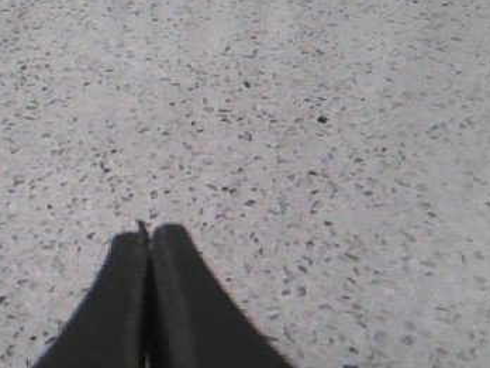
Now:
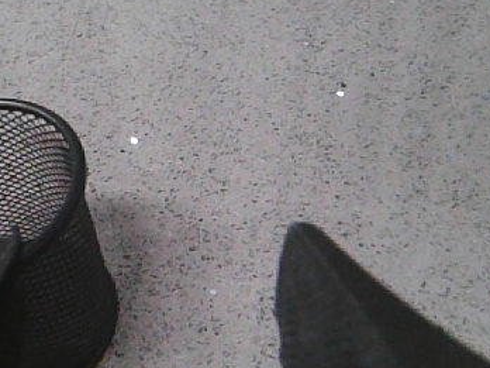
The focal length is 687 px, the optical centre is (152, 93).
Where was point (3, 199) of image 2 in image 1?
out of view
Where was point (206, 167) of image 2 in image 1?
out of view
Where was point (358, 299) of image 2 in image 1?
on the gripper
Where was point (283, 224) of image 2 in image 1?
[61, 6]
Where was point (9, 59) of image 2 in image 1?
out of view
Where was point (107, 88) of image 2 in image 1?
out of view
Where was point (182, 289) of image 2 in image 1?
out of view
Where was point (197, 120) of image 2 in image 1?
out of view
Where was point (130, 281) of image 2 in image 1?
out of view
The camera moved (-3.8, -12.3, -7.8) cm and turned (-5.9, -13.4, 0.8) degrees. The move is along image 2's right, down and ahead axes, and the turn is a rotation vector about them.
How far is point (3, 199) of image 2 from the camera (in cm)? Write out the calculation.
In image 1: out of view, so can't triangulate
Depth by eye ≈ 32.0 cm
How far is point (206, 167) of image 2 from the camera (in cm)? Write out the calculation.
In image 1: out of view, so can't triangulate
Depth by eye ≈ 36.8 cm
